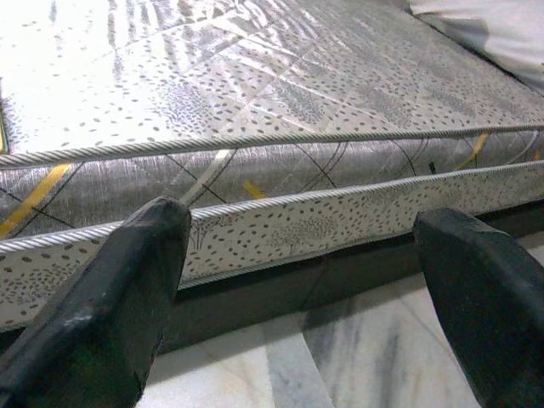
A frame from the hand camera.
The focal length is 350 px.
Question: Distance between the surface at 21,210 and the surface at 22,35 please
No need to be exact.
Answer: 272 mm.

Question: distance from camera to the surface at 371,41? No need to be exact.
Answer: 733 mm.

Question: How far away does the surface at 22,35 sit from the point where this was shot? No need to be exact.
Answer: 426 mm.

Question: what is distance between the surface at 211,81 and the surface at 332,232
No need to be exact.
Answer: 271 mm.

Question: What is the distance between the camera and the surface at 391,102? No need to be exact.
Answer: 535 mm.

